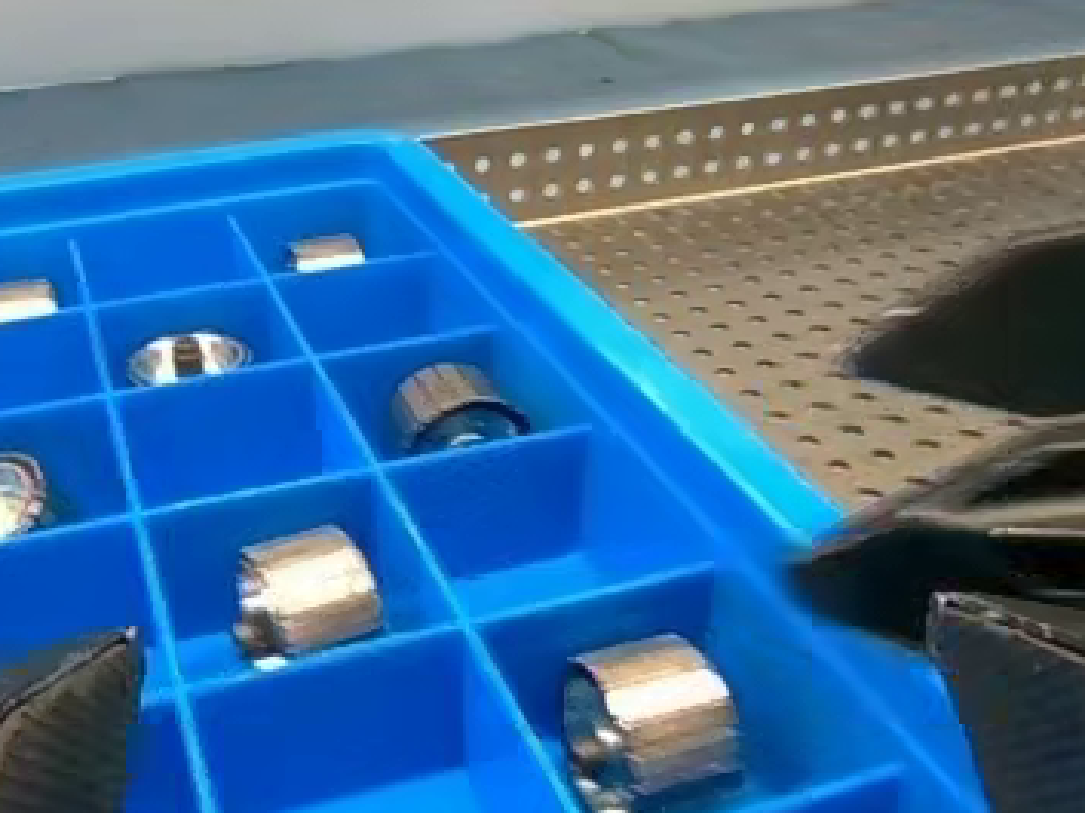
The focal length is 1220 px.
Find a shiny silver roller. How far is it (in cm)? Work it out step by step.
Location: (648, 710)
Edges: (621, 645), (673, 802)
Size in pixels = sqrt((673 - 621)^2 + (802 - 645)^2) = 165 px
Real size ≈ 2.9 cm
Distance = focal length * real size / size in pixels = 1220 * 2.9 / 165 = 21.4 cm
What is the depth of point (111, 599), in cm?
24.8
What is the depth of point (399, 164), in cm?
37.8
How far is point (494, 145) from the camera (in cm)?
47.3
